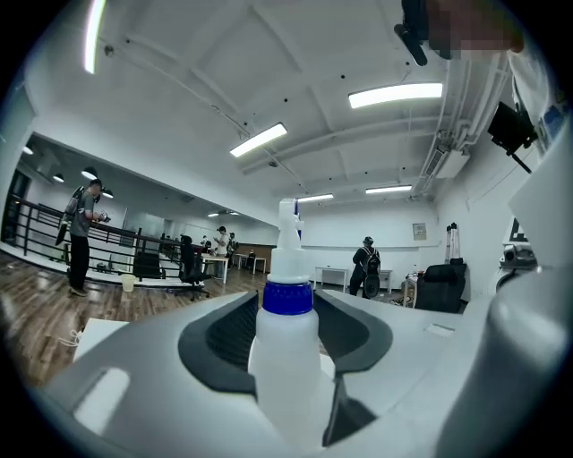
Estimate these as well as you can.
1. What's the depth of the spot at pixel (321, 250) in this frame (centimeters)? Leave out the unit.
474.3
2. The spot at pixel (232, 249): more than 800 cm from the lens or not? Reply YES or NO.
NO
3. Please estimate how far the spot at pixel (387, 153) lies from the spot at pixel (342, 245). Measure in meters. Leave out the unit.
3.053
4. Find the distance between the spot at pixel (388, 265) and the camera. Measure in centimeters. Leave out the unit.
355.2
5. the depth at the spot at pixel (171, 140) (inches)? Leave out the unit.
83.0
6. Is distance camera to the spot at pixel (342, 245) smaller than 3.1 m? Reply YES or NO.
NO
